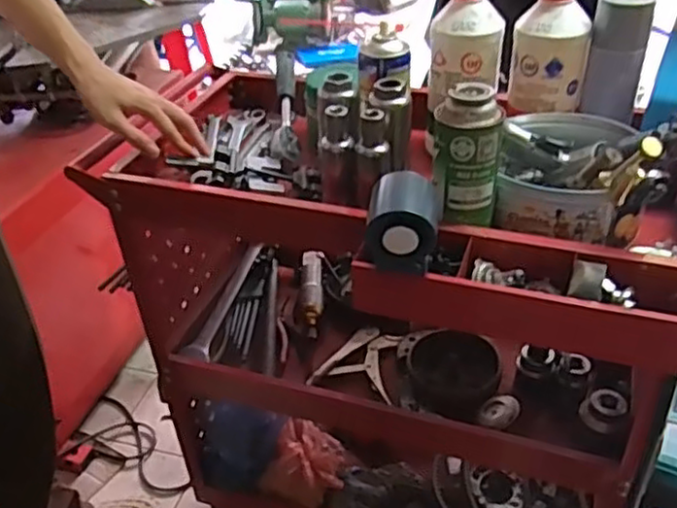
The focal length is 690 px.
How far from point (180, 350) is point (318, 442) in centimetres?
31.7

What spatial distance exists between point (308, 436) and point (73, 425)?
1.874 ft

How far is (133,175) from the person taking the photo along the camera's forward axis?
2.860 ft

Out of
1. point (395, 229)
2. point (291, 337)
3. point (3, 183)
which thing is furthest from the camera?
point (3, 183)

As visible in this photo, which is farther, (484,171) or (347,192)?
(347,192)

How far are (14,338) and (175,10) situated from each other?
35.33 inches

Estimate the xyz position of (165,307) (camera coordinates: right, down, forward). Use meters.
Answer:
(-0.256, 0.079, 1.009)

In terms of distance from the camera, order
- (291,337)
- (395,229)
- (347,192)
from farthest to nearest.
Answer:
(291,337), (347,192), (395,229)

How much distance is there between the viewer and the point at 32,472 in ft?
3.26

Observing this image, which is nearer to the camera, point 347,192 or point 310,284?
point 347,192

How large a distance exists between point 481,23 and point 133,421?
1090 mm

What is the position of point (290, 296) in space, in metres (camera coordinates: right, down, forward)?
(-0.084, 0.076, 1.203)

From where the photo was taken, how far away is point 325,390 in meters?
0.96

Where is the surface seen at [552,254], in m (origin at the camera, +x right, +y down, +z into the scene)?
(0.203, 0.002, 0.662)

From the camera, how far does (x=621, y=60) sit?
2.793ft

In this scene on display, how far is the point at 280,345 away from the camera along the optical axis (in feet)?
3.56

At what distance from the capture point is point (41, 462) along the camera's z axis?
100.6cm

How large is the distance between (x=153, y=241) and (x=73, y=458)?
65.2cm

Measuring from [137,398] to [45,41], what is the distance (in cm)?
92.6

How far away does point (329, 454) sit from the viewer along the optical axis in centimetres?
118.7

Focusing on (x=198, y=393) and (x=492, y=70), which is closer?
(x=492, y=70)

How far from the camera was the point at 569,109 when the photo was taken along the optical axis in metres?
0.88

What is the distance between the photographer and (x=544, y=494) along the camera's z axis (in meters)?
1.15
